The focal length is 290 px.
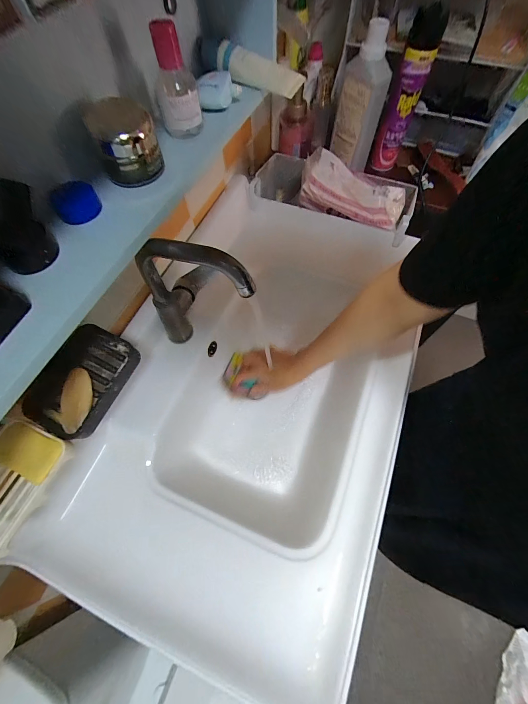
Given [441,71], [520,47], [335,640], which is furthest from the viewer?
[441,71]

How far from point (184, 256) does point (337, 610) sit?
493 mm

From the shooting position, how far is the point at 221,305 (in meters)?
0.661

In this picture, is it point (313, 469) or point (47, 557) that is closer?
point (47, 557)

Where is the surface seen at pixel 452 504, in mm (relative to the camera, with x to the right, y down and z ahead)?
(309, 250, 469)

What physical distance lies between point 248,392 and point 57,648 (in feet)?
1.809

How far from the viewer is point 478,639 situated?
93.9 cm

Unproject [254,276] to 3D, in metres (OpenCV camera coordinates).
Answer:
(-0.023, -0.177, 0.674)

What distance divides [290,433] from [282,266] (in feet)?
1.273

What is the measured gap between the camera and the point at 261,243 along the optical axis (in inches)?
27.11

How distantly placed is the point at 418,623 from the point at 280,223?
1.380 meters

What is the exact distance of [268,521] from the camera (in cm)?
46.5

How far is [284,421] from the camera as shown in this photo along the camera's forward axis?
2.046 feet

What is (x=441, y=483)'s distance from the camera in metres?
0.488

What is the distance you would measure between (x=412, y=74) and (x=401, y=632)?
160.9 centimetres

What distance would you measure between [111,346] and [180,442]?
0.827ft

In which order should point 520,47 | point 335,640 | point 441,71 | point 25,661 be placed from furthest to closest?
point 441,71
point 520,47
point 25,661
point 335,640

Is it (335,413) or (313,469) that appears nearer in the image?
(313,469)

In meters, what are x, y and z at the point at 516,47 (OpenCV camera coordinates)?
(0.570, -0.687, 0.647)

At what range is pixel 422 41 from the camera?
0.556 metres

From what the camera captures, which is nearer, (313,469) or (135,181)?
(135,181)

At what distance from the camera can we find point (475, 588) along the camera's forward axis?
18.33 inches

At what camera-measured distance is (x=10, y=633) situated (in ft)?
1.073
